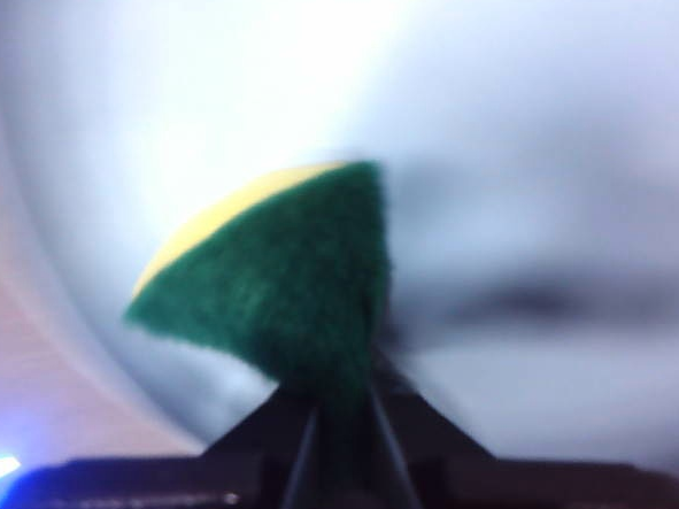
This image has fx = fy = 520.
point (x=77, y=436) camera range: 0.210 metres
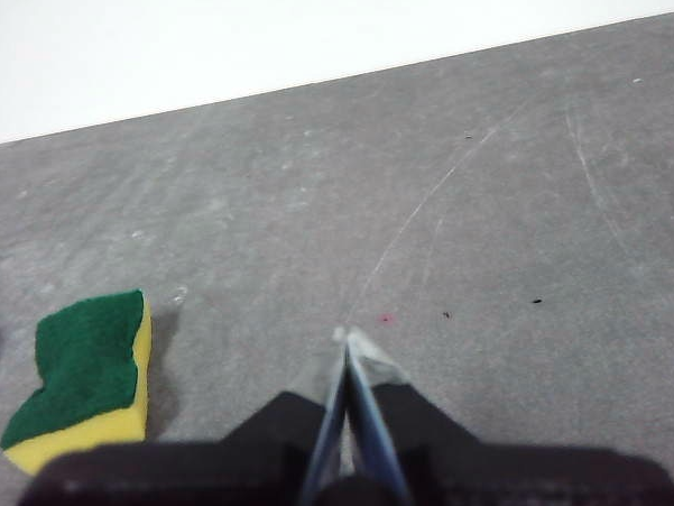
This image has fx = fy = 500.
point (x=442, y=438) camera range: 0.081 metres
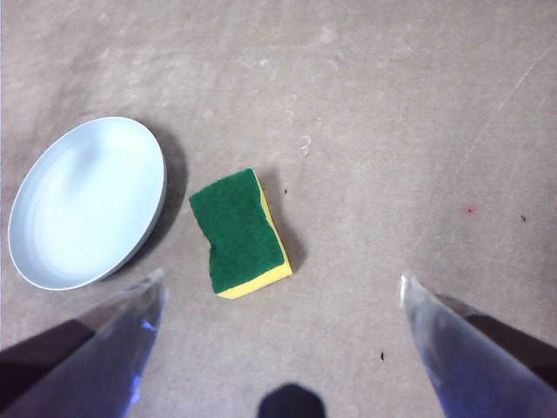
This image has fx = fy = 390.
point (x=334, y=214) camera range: 0.351 metres
